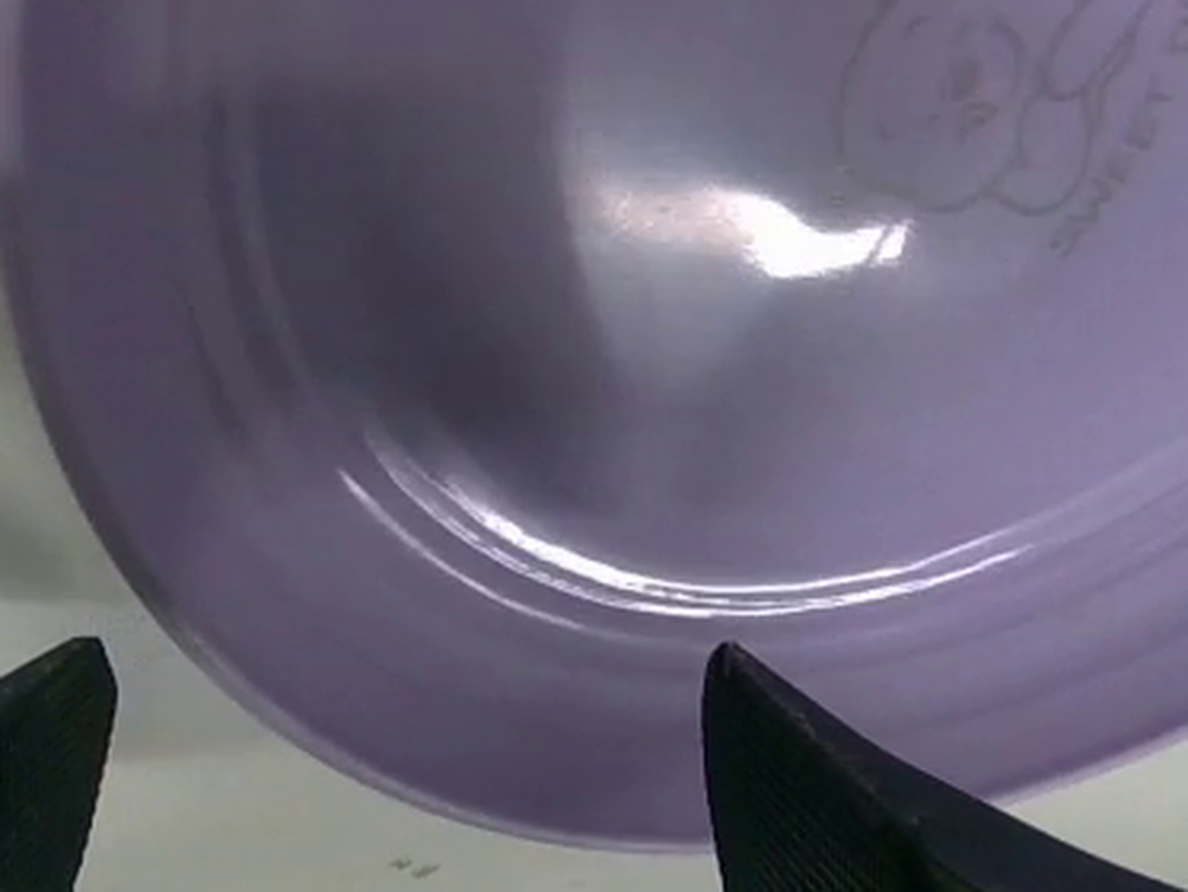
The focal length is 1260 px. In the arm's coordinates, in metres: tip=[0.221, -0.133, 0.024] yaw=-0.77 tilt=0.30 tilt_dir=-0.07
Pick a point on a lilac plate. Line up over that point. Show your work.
Lilac plate: pixel (769, 224)
Spot straight below the gripper: (381, 602)
Offset right in the picture ≈ 0.045 m
Offset up in the picture ≈ 0.046 m
Picture right, in the arm's axes = (cos(yaw), sin(yaw)) = (cos(-0.77), sin(-0.77)) = (0.718, -0.696)
Picture up, in the arm's axes = (-sin(yaw), cos(yaw)) = (0.696, 0.718)
Move = offset right × picture right + offset up × picture up = 0.045 × (0.718, -0.696) + 0.046 × (0.696, 0.718) = (0.064, 0.002) m
Target = tip + move = (0.221, -0.133) + (0.064, 0.002) = (0.285, -0.131) m
Length of the move = √(0.064² + 0.002²) = 0.064 m
Lined up already (within 0.02 m)? 0.064 ≥ 0.02, so no
